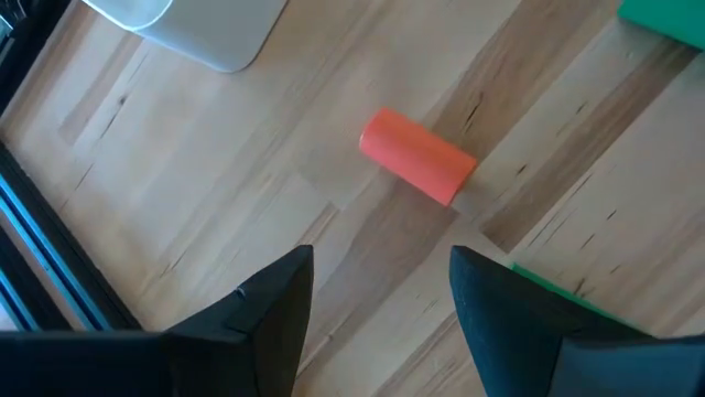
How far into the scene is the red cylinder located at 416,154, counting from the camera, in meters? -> 0.192 m
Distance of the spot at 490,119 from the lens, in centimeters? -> 20.5 cm
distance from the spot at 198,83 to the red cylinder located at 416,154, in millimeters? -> 181 mm
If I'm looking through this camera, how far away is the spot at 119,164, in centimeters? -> 28.8 cm
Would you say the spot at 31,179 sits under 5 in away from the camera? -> no
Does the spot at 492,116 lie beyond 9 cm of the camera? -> yes
